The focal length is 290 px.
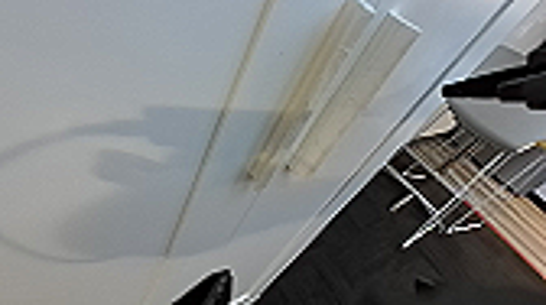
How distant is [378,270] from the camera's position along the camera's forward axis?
1528 mm

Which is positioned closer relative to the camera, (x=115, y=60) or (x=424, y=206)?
(x=115, y=60)

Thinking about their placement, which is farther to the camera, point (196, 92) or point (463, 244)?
point (463, 244)

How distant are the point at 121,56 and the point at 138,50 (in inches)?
0.42

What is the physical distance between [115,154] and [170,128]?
47mm

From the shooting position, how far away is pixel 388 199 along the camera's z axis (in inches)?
79.85

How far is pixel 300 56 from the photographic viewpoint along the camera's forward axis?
0.819 feet

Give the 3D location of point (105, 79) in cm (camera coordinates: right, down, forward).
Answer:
(-10.4, -5.2, 18.4)

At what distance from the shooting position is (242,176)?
0.36 m

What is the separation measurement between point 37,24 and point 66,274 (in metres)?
0.28

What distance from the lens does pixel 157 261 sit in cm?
41.6

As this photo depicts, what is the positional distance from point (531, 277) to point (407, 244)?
1.08 m

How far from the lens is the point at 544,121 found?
1199 mm

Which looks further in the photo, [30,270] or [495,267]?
[495,267]

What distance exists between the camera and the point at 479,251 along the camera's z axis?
78.98 inches

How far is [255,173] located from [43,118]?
8.27 inches

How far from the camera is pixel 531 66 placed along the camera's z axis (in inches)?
9.55

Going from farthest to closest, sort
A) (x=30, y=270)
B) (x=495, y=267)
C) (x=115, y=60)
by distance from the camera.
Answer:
1. (x=495, y=267)
2. (x=30, y=270)
3. (x=115, y=60)

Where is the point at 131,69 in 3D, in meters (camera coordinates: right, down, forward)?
(-0.090, -0.059, 0.189)

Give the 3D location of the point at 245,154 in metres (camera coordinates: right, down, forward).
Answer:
(-0.027, -0.007, 0.325)

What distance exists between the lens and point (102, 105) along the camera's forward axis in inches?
7.70

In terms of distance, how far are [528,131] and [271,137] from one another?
145.0 cm

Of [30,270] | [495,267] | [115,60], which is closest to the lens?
[115,60]
